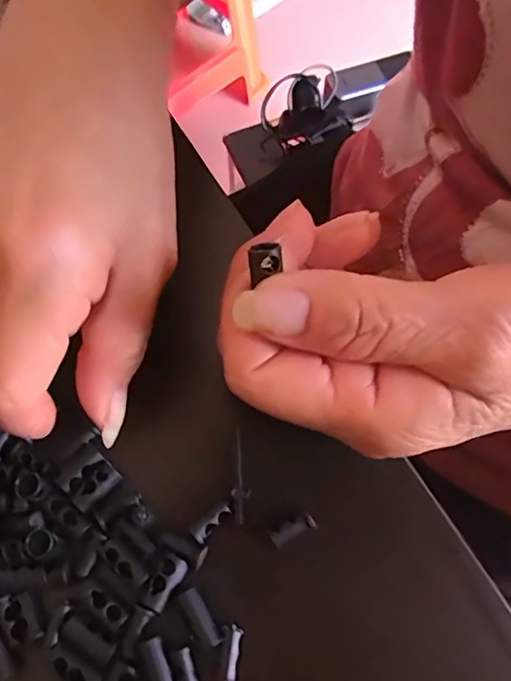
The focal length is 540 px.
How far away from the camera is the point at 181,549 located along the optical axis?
0.576 ft

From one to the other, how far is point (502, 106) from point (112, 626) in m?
0.270

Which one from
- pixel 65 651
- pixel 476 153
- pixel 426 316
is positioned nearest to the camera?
pixel 426 316

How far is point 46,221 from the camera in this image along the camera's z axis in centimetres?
12.8

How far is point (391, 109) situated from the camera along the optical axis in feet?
1.233

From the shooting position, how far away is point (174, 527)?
0.593 ft

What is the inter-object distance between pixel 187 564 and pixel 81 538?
0.037 m

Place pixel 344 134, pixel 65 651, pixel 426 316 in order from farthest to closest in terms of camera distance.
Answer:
1. pixel 344 134
2. pixel 65 651
3. pixel 426 316

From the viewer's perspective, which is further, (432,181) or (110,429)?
(432,181)

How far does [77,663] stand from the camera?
16.0 centimetres

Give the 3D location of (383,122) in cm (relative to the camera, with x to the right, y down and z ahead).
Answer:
(8.3, -14.4, 38.0)

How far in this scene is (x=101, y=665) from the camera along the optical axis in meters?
0.160

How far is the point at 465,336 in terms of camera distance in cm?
13.8

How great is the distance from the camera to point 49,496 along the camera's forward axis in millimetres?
180

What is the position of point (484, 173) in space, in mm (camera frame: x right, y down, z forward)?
(118, -87, 305)

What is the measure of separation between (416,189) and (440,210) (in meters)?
0.022

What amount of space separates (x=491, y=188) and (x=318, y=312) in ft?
0.669

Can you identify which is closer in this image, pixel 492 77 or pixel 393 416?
pixel 393 416

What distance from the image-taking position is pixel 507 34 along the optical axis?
24.9 centimetres

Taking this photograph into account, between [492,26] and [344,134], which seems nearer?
[492,26]

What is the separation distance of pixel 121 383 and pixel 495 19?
0.735 feet

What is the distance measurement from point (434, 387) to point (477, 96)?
191mm

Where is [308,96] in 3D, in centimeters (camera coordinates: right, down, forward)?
(6.7, -33.2, 76.6)
